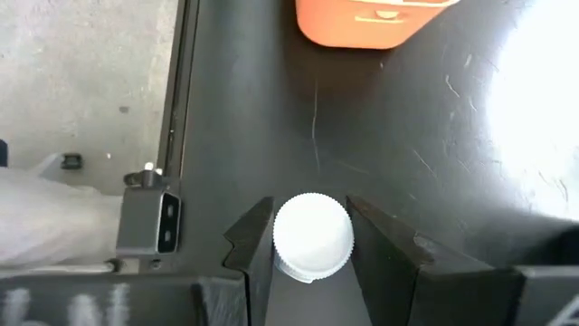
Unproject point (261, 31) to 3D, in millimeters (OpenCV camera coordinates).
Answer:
(-26, -134, 298)

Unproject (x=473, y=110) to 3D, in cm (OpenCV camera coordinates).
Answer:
(20.5, -5.7, 31.8)

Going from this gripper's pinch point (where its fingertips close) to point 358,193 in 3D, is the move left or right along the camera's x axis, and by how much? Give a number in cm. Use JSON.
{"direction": "right", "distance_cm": 5.6}

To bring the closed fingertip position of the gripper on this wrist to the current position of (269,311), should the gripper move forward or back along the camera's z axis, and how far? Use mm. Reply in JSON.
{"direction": "forward", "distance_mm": 121}

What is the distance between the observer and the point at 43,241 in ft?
1.406

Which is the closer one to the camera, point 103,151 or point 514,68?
point 514,68

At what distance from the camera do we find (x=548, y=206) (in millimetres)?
297

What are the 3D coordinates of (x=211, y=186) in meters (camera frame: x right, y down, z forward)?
(-0.064, 0.020, 0.249)

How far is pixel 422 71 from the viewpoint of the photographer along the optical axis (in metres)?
0.321

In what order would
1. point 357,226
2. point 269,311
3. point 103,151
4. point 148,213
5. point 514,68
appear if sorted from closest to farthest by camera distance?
point 357,226
point 148,213
point 269,311
point 514,68
point 103,151

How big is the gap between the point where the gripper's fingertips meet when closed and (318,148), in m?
0.169

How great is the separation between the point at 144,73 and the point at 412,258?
1.303 meters

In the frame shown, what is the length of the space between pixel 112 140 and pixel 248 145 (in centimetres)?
101.4

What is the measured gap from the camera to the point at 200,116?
0.865 feet

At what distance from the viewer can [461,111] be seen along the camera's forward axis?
31.5cm

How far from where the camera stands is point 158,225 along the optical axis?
7.41 inches

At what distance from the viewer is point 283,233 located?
0.285 ft

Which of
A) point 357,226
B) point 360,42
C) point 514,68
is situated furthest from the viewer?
point 514,68

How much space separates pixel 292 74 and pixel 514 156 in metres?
0.249

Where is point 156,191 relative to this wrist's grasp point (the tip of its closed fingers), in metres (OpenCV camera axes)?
(-0.097, 0.000, 0.084)

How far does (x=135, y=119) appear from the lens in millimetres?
1109

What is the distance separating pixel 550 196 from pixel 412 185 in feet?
0.508

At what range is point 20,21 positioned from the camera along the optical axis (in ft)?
3.725

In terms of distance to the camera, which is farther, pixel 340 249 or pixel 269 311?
pixel 269 311

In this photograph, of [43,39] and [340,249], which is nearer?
[340,249]

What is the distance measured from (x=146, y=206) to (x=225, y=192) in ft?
0.238

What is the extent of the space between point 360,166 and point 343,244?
196mm
